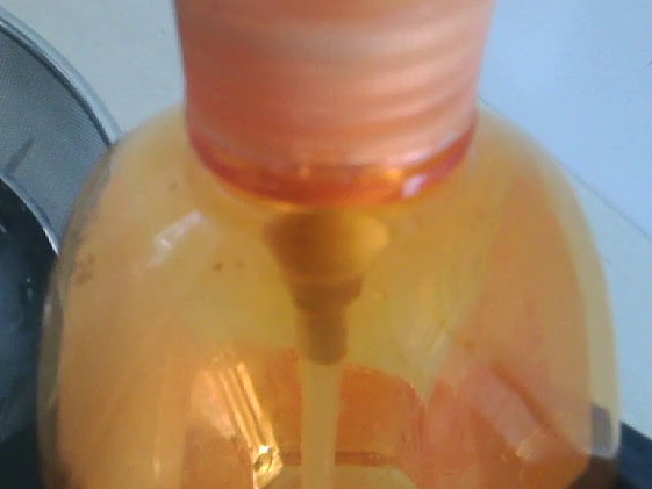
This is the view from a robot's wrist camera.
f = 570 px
I'd like the distance from the camera to the point at (563, 167). [centimeters] Maybe 44.0 cm.
What's the depth of the point at (135, 60) in this frame? [centimeters] It's roughly 32.1 cm from the lens.
Which is at less depth: the point at (647, 278) or the point at (590, 41)? The point at (590, 41) is nearer the lens.
I need to know: is the point at (609, 119) nearer the camera than the point at (164, 80) is? Return a boolean. false
